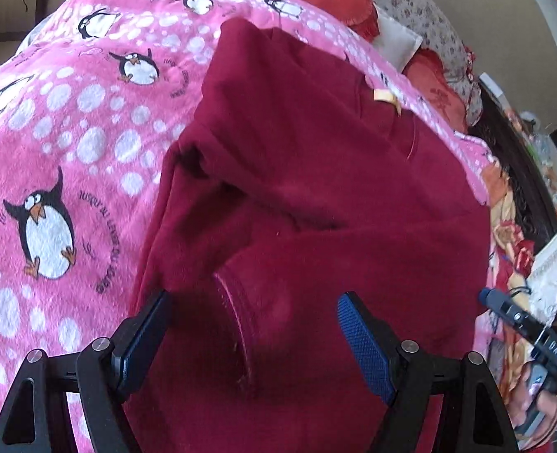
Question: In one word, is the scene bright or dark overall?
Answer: Bright

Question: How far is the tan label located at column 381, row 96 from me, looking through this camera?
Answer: Somewhere near 0.248 m.

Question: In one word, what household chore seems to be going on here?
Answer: Folding

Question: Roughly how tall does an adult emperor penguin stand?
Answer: A little over one metre

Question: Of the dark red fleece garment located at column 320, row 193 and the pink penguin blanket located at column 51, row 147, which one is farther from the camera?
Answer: The farther one is the dark red fleece garment.

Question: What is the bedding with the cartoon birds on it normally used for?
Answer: It is normally used to cover a bed and keep someone comfortable while they sleep.

